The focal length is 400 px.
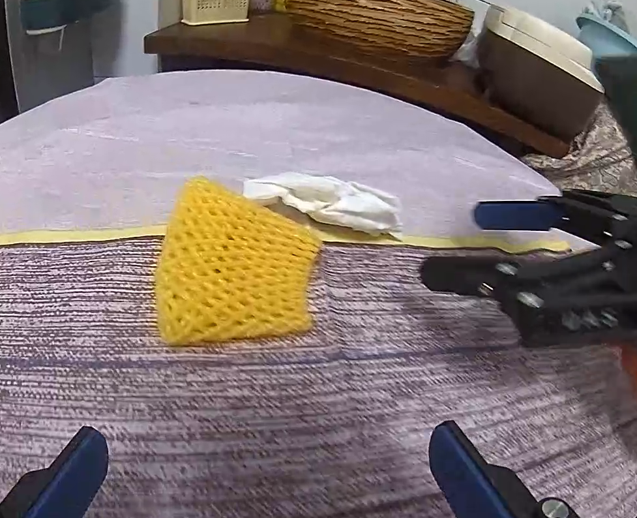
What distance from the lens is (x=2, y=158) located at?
0.823ft

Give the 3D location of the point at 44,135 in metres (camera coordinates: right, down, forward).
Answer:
(-0.234, -0.119, 0.280)

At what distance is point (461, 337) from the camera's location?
8.64 inches

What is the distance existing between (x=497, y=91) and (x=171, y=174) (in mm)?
581

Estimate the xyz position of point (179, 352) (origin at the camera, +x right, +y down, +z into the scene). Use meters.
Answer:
(-0.064, 0.043, 0.174)

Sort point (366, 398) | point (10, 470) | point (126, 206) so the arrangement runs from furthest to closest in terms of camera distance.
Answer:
1. point (126, 206)
2. point (366, 398)
3. point (10, 470)

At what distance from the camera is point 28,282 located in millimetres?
179

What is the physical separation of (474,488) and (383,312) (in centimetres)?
14.4

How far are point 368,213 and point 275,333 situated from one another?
9.9cm

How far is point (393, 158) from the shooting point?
34.8 cm

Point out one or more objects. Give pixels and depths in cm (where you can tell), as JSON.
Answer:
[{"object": "wicker basket", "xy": [372, 16], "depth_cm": 57.1}, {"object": "purple-clothed round table", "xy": [72, 398], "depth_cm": 14.3}, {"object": "wooden counter", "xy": [333, 59], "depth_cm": 59.5}, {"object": "yellow foam fruit net", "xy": [235, 274]}, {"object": "crumpled white tissue", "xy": [333, 200], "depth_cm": 24.3}]

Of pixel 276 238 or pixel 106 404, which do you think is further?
pixel 276 238

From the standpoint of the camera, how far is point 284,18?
2.607 ft

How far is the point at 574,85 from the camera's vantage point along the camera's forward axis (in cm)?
51.6

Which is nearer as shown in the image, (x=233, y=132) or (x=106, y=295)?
(x=106, y=295)

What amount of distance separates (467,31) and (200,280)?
716 millimetres

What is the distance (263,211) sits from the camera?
22.4 centimetres

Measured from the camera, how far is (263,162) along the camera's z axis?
0.299 m
